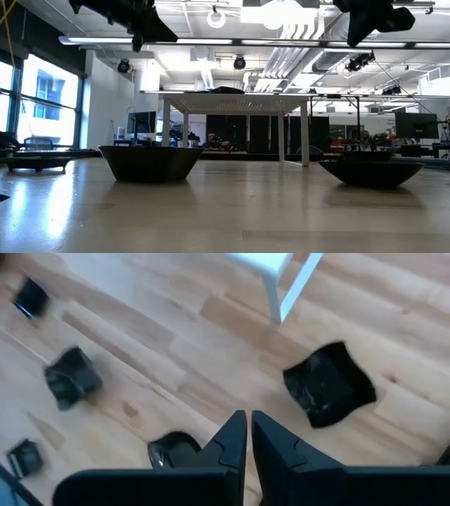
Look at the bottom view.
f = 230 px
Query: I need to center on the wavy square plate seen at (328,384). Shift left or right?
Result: Right.
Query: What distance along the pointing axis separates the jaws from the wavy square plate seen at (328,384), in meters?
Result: I'd say 0.164 meters.
